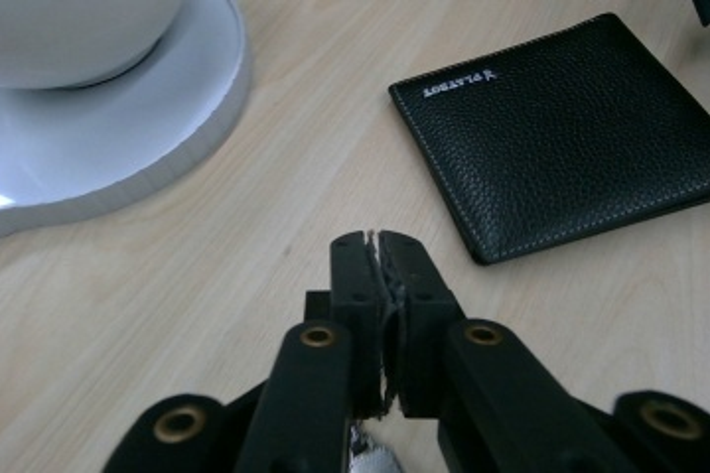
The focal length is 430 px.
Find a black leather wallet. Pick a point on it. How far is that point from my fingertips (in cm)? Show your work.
Where the fingertips would meet: at (375, 265), depth ≈ 11.4 cm
Black leather wallet: at (572, 144), depth ≈ 16.7 cm
Forward = object depth - fingertip depth = 16.7 - 11.4 = 5.3 cm
Right of the fingertips ≈ 8.2 cm
Down from the fingertips ≈ -4.4 cm
Distance = √(forward² + right² + down²) = √(5.3² + 8.2² + (-4.4)²) = 10.7 cm
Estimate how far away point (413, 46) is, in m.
0.222
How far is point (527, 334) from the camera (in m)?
0.151
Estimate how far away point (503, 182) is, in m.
0.163
